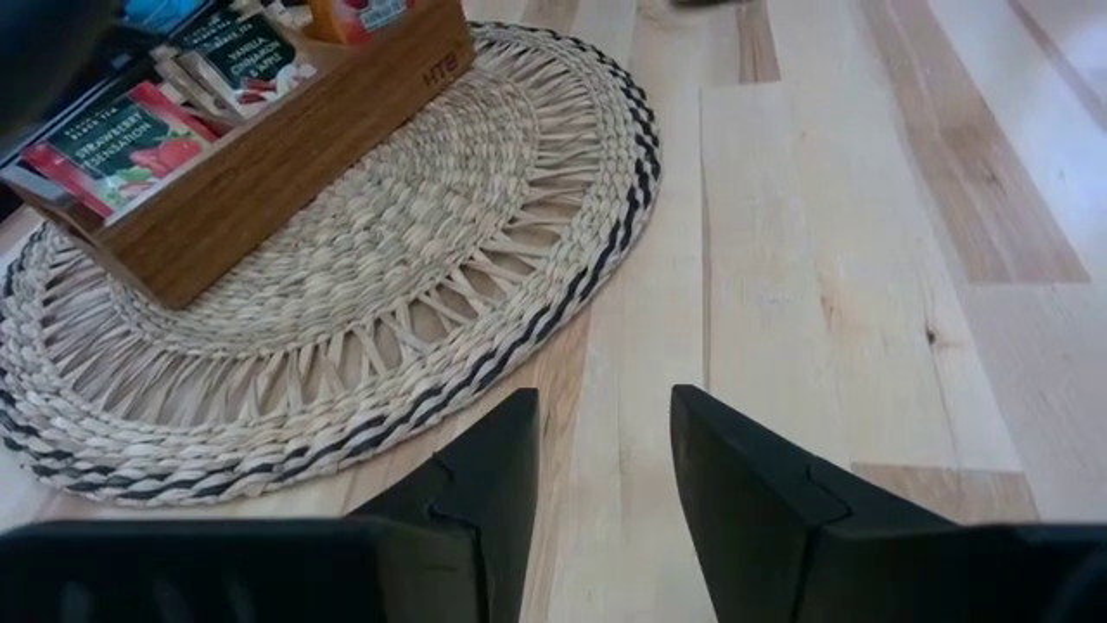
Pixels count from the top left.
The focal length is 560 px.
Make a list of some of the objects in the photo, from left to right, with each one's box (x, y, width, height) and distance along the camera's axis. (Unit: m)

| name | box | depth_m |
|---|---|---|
| round woven placemat | [0, 24, 661, 481] | 0.255 |
| wooden box | [3, 0, 471, 308] | 0.263 |
| tea packet | [22, 81, 194, 142] | 0.267 |
| tea packet | [176, 12, 142, 107] | 0.298 |

